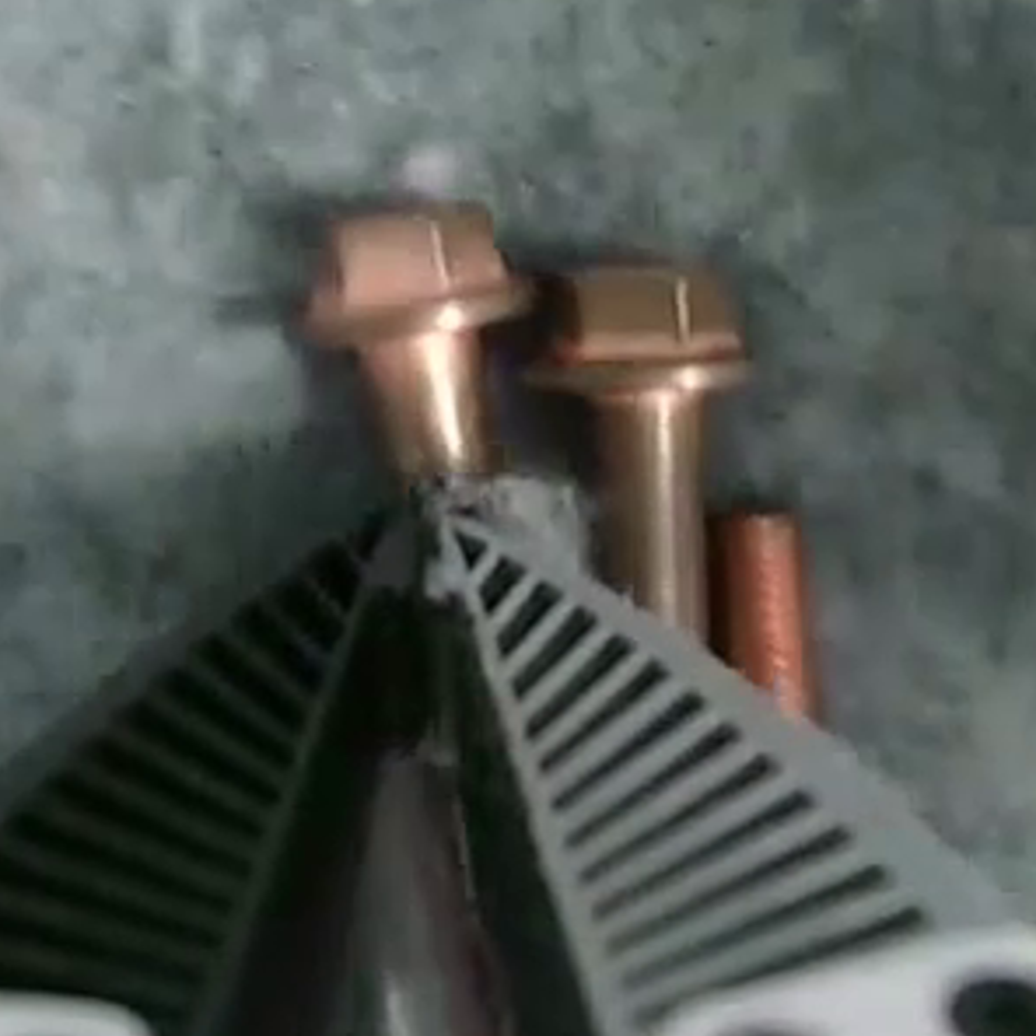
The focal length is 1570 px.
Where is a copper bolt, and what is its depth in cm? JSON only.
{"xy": [418, 285], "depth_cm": 11.9}
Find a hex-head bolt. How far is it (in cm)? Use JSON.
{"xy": [649, 337], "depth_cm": 12.0}
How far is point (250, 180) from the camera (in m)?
0.130
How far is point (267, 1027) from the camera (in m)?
0.087
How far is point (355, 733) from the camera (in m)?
0.109
